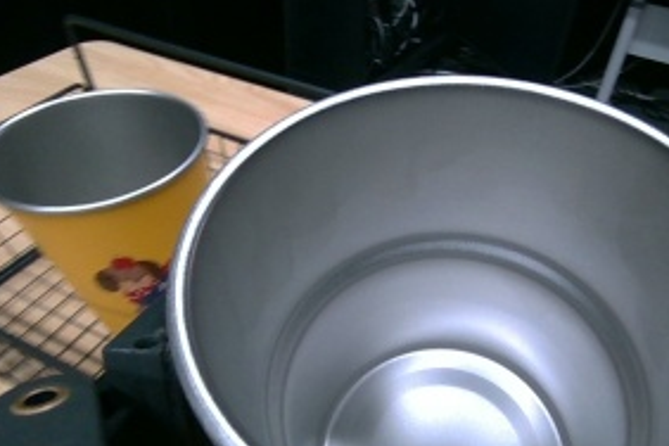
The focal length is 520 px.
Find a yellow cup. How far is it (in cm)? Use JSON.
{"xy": [93, 164], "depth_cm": 24.3}
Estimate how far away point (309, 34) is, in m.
1.438
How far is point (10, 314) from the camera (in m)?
0.280
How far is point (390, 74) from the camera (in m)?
1.652
